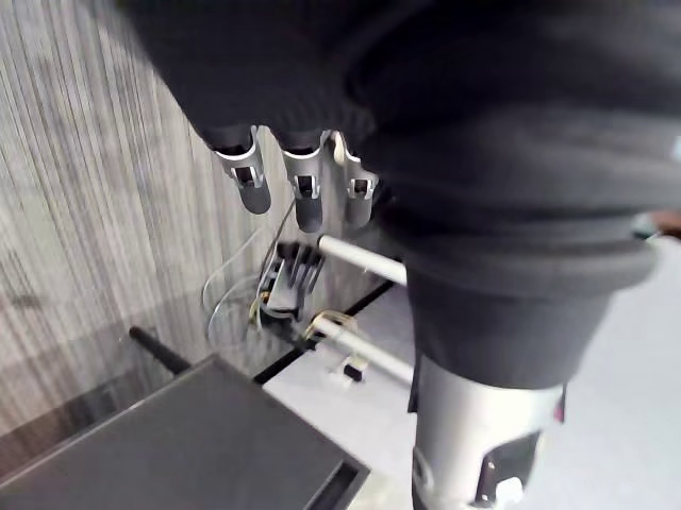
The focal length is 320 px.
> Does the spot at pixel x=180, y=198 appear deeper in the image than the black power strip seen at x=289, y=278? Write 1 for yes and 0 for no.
0
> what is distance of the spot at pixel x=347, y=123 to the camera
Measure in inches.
2.9 in
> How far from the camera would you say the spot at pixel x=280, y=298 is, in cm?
103.4 cm
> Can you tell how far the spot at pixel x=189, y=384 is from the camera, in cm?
57.5 cm
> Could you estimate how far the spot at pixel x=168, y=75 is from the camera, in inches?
3.0 in
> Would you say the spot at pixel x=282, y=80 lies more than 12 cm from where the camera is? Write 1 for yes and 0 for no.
0
